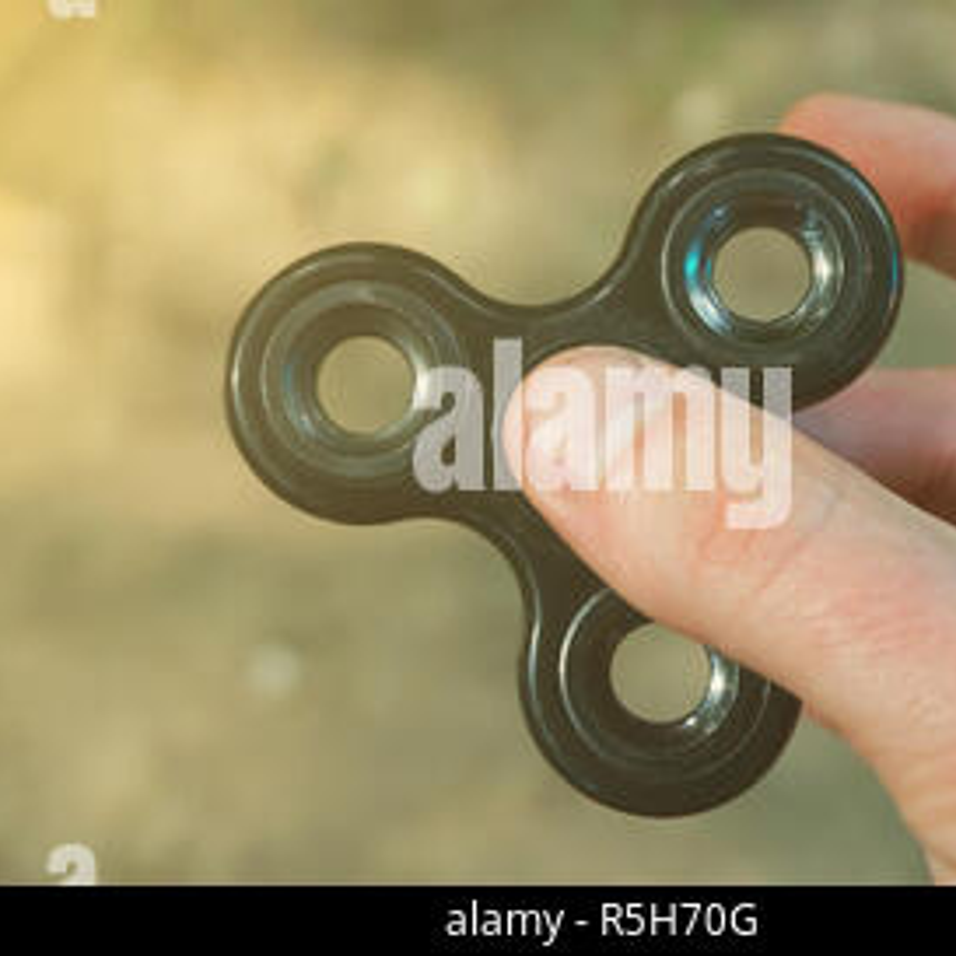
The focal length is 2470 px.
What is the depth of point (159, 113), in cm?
27.0
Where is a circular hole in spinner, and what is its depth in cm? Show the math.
Location: (761, 274)
Endpoints: (712, 271), (810, 278)
Span in pixels = √((810 - 712)² + (278 - 271)²) = 98 px
Real span ≈ 1.1 cm
Distance from the camera = focal length · real span / span in pixels = 2470 · 1.1 / 98 = 27.7 cm
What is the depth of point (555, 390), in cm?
18.2
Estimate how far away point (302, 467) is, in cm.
19.7
